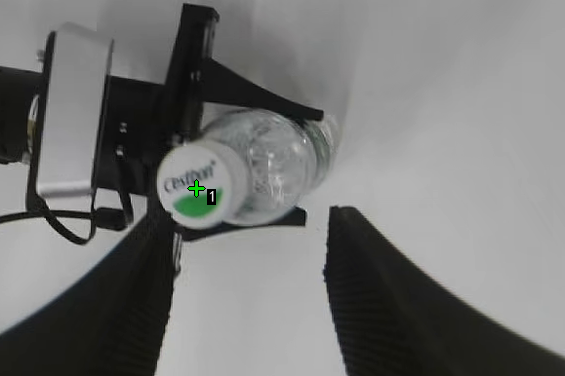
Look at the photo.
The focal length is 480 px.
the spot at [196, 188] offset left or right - Left: 19 millimetres
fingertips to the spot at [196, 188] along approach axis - 51 millimetres
